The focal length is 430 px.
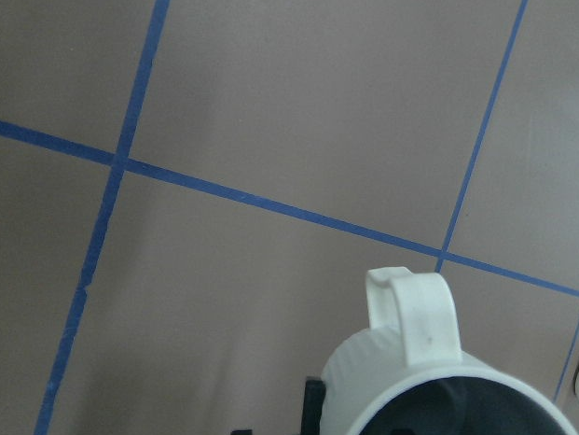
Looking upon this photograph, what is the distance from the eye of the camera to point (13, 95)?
29.8 cm

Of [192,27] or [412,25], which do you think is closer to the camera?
[192,27]

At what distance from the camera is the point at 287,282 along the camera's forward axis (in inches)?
17.11

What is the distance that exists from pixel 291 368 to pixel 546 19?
1.772ft

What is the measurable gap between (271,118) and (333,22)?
109 mm

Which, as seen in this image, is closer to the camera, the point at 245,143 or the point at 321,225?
the point at 245,143

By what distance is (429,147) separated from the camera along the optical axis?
1.628ft

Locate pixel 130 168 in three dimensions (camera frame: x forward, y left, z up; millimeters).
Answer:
(343, 126, 39)

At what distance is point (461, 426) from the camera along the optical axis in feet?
0.708

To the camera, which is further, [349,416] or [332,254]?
[332,254]

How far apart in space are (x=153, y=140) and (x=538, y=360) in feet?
2.262

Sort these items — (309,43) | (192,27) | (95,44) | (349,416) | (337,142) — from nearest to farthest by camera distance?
(349,416) → (95,44) → (192,27) → (309,43) → (337,142)

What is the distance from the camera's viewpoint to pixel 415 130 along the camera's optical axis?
48.0 cm

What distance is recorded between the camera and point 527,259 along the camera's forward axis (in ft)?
2.073

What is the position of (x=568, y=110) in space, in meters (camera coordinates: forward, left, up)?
(0.615, -0.398, 0.153)

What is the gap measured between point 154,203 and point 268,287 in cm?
13.9

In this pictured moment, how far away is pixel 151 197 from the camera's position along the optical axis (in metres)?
0.355

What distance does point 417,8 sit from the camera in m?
0.451

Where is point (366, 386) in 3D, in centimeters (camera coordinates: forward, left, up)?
(16.7, -3.0, -6.5)

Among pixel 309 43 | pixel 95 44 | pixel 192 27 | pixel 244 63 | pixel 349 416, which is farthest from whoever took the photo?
pixel 309 43

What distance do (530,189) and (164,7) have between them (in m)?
0.524

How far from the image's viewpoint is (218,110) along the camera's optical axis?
0.369m

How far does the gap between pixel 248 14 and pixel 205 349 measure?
29.9 centimetres
